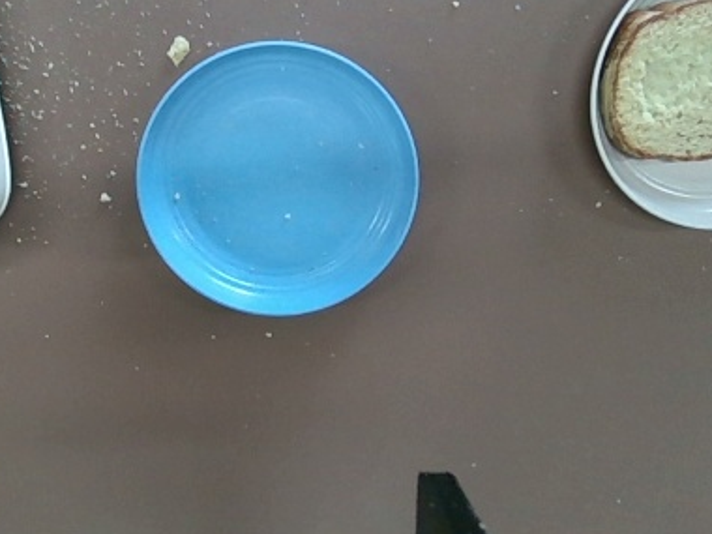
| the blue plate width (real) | 19.7 centimeters |
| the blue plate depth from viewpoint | 52.7 centimeters |
